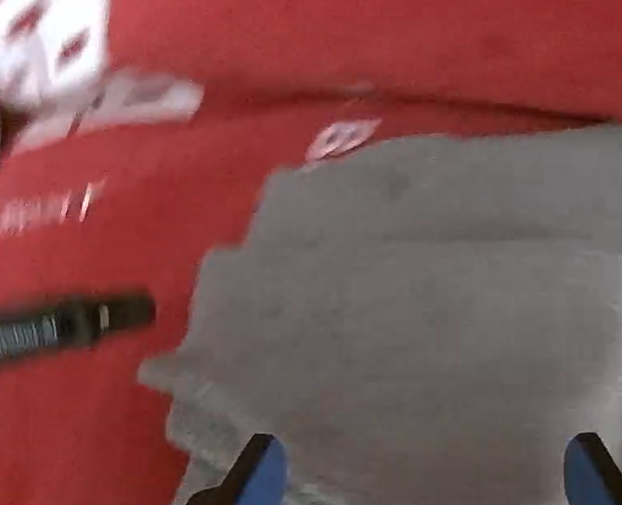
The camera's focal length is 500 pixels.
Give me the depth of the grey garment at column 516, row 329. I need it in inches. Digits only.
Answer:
6.5
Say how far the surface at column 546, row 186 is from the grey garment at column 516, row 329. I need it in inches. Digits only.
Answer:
2.9
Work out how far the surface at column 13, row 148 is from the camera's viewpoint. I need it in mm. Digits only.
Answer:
513
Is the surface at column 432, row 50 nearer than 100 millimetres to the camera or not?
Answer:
No.
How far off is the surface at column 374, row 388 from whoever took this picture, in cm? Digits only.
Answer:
17.6
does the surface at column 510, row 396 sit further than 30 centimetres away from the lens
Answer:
No.
